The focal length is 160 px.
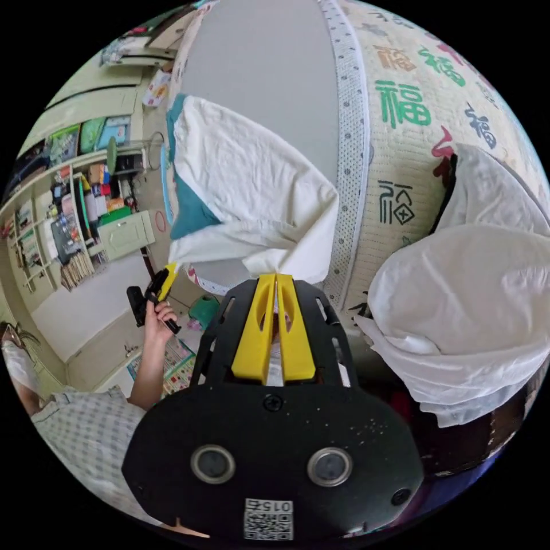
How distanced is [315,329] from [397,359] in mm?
257

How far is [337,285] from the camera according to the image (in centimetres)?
40.5

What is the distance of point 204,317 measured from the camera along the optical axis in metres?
1.636

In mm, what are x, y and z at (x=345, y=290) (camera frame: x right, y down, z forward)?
(187, 29, 403)

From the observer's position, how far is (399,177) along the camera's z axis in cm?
22.2

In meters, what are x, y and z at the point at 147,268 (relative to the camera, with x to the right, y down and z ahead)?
(-2.362, -0.208, 2.417)

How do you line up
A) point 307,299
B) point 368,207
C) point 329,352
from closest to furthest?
1. point 329,352
2. point 307,299
3. point 368,207

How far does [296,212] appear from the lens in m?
0.335

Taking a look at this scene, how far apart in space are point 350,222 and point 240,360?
1.138ft

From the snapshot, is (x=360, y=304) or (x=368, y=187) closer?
(x=368, y=187)

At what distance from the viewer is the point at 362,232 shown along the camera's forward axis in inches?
12.37

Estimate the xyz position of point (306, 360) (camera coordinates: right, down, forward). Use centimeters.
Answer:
(1.3, 3.5, 6.3)

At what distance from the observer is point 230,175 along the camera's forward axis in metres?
0.362

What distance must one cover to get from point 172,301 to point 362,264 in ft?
9.184

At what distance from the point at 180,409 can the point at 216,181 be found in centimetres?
48.8

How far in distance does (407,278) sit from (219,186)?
48.4 cm

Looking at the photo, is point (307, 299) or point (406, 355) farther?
point (406, 355)

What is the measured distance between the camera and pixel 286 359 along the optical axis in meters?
0.064

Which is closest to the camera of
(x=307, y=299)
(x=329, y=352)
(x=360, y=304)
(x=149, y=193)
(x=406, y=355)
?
(x=329, y=352)

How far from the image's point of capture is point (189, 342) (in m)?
1.634

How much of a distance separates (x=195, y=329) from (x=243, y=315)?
1.946 metres

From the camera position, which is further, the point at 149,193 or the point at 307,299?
the point at 149,193

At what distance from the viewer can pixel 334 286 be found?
0.409m
